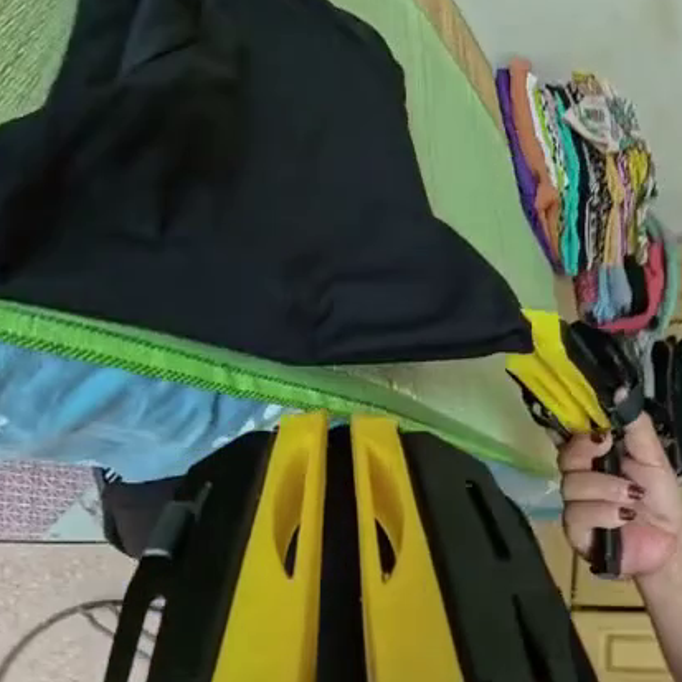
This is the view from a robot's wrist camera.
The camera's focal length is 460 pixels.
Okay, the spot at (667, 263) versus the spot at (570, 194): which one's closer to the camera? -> The spot at (570, 194)
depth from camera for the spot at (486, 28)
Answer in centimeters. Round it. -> 151 cm
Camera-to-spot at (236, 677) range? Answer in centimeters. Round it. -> 5 cm
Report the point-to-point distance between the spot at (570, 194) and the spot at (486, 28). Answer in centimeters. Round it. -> 72 cm
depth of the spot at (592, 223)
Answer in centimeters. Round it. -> 144 cm
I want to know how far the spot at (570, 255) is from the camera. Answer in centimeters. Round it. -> 163 cm
